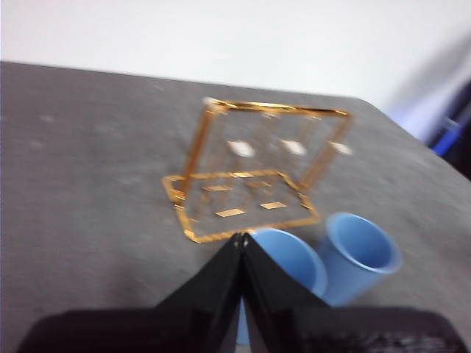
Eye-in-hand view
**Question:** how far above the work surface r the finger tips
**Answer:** About 24cm

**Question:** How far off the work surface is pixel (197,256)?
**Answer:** About 0cm

